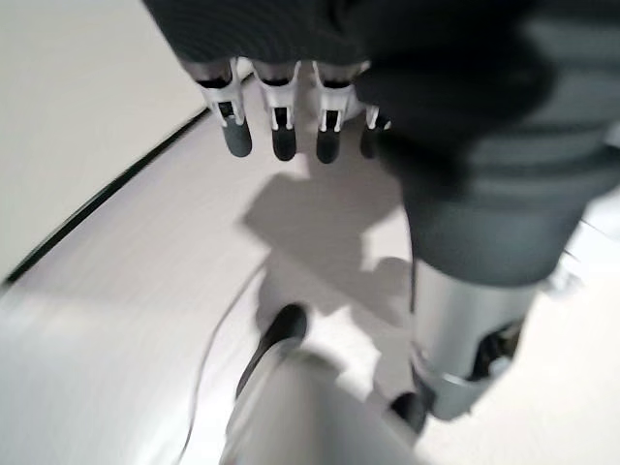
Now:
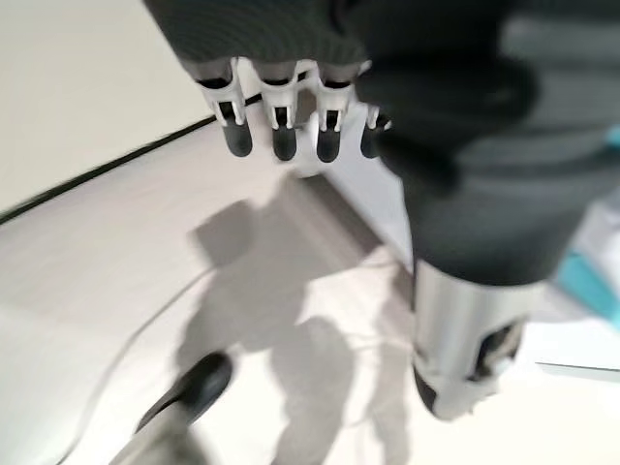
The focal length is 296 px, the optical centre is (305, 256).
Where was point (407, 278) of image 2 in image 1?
hidden
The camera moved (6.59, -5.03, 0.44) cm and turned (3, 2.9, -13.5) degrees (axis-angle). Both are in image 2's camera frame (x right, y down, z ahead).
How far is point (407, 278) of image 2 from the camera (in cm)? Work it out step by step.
Match in image 1: hidden, so can't triangulate
Depth ~ 58.3 cm
